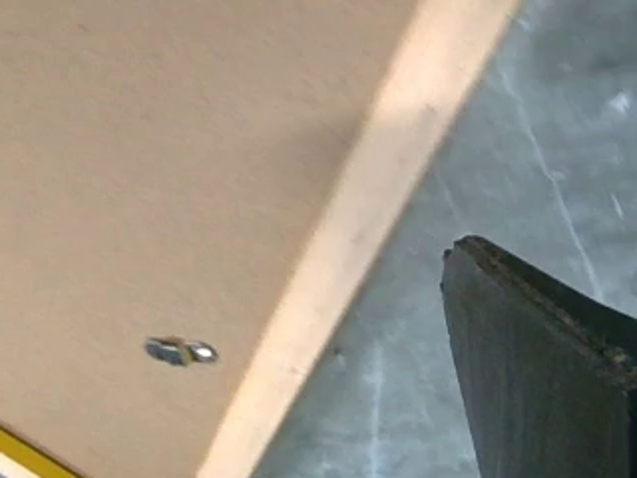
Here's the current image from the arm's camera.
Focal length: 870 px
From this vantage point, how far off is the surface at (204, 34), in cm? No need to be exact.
I'd estimate 19 cm.
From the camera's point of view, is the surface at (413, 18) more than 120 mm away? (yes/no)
Yes
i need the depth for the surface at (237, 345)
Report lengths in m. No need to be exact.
0.26 m or so.
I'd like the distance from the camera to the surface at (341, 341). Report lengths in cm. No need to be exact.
24 cm or so.
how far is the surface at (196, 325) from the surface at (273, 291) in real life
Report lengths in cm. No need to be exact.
The distance is about 3 cm.
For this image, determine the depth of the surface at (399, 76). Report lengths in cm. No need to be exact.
Roughly 18 cm.
